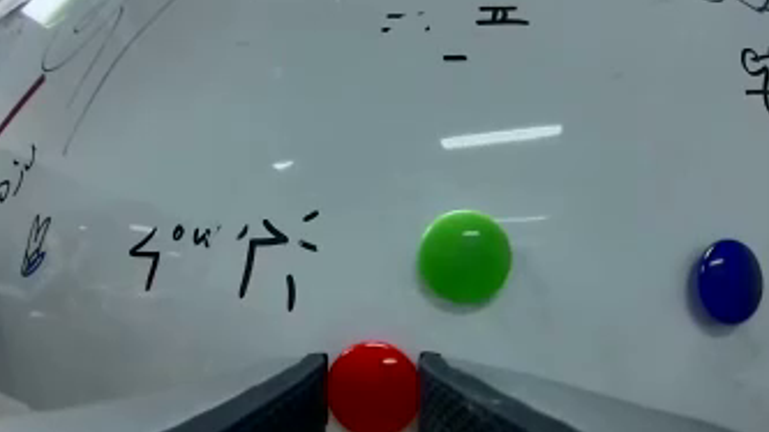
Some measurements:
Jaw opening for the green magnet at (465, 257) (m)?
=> Roughly 0.030 meters
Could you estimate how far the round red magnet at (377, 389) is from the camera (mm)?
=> Roughly 104 millimeters
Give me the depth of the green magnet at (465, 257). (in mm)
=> Roughly 106 millimeters
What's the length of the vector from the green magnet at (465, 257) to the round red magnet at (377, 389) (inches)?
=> Roughly 2.0 inches
